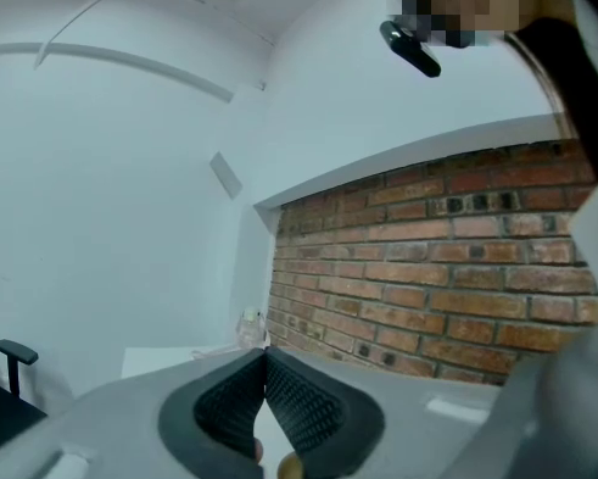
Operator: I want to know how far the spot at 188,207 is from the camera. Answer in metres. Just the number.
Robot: 0.767
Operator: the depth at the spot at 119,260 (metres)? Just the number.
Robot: 0.533
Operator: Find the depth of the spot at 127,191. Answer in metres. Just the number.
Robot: 0.577
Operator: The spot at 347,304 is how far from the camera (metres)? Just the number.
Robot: 0.568
